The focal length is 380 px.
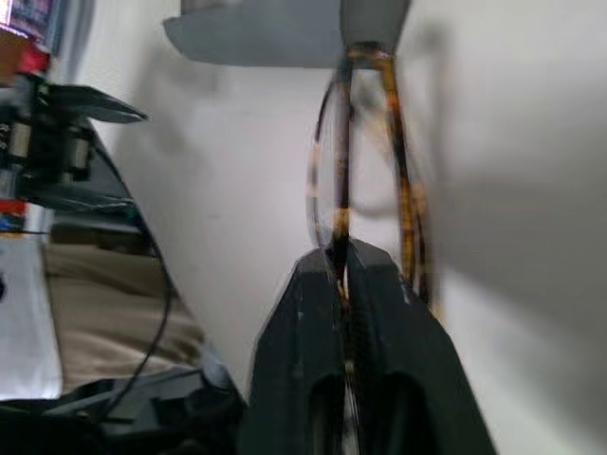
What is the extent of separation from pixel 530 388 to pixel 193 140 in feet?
0.717

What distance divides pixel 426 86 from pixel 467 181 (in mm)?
33

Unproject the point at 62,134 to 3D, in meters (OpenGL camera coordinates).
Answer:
(-0.140, 0.055, -0.219)

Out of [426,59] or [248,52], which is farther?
[248,52]

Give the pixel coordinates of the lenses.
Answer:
(343, 270)

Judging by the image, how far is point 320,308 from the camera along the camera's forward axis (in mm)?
68

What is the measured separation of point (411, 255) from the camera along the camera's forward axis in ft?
0.369

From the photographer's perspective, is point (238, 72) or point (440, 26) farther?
point (238, 72)

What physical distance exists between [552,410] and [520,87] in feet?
0.262

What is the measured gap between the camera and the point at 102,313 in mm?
843

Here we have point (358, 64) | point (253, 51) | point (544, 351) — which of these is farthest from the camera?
point (253, 51)

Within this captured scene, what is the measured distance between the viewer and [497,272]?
9.7 centimetres

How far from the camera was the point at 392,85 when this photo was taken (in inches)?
4.70

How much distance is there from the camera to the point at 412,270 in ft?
0.368

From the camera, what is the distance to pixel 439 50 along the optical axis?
0.112 metres

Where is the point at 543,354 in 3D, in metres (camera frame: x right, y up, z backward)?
(0.059, -0.030, -0.088)

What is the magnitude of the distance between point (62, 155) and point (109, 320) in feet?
2.396

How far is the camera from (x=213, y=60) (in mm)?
224
